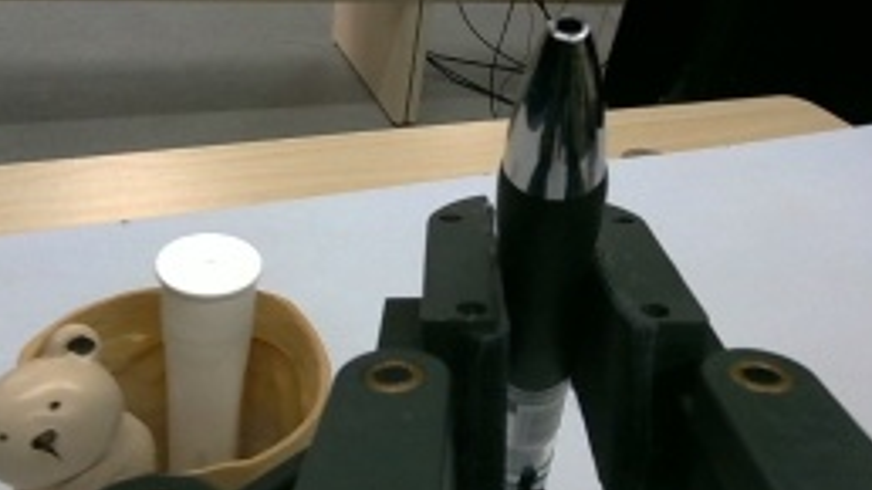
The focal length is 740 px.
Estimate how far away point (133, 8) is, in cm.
220.4
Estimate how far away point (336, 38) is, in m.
2.198
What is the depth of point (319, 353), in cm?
19.8
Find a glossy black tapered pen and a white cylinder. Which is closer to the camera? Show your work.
Glossy black tapered pen: at (552, 184), depth ≈ 8.4 cm
White cylinder: at (207, 265), depth ≈ 19.0 cm
Compare the depths: 8.4 < 19.0
Closer to the camera: glossy black tapered pen
